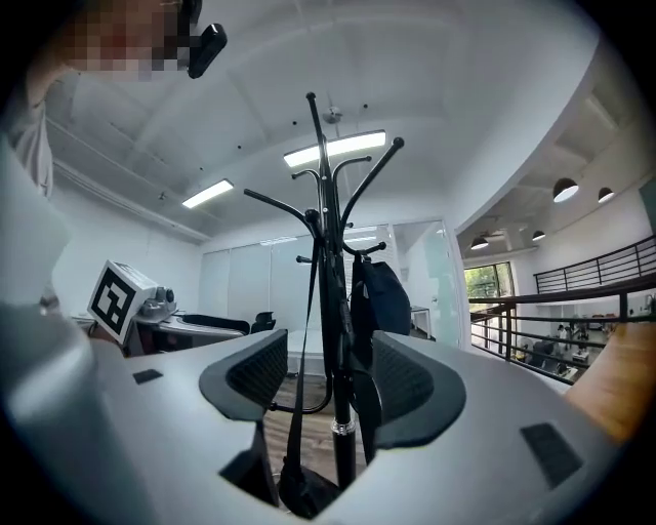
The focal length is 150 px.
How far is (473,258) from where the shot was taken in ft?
11.083

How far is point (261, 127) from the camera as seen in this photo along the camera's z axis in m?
1.567

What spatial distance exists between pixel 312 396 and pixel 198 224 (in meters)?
3.735

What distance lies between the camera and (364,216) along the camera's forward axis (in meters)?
2.248

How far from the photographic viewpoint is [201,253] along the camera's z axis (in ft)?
9.351

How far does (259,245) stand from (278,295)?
0.926 metres

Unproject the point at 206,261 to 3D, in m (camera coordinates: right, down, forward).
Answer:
(-2.621, 0.061, 2.748)

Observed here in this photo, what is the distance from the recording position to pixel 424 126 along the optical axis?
1.462 meters

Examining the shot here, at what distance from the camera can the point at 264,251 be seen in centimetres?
244.8

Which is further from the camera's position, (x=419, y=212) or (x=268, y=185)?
(x=268, y=185)

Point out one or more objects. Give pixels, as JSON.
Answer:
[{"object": "pole", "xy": [334, 338]}, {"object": "bag", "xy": [384, 296]}]

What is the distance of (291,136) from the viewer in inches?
69.20

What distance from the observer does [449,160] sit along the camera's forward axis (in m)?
1.710

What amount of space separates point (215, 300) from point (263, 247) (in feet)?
4.761

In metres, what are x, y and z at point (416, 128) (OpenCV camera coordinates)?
(1.119, -1.710, 1.517)

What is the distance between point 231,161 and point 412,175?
2911 mm

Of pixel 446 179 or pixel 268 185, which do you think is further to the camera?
pixel 268 185

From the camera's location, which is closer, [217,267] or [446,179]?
[446,179]
